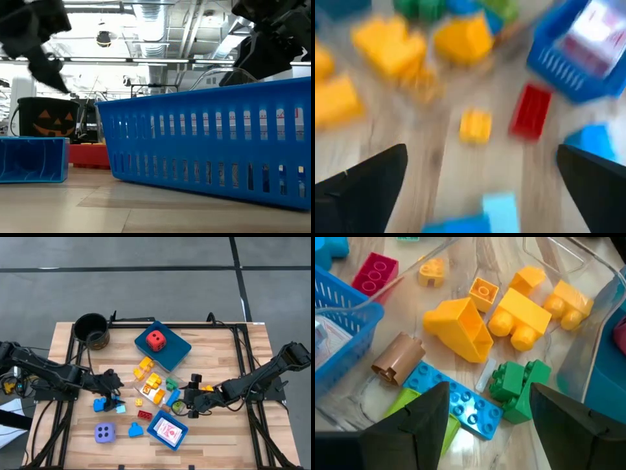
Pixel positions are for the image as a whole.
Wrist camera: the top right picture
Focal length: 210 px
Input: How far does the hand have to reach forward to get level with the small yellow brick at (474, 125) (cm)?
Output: ~10.8 cm.
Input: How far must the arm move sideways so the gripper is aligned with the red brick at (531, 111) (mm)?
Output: 64 mm right.
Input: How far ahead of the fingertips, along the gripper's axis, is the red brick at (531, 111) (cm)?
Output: ~13.1 cm.
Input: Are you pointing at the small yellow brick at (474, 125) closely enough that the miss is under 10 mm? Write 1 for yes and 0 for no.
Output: 0
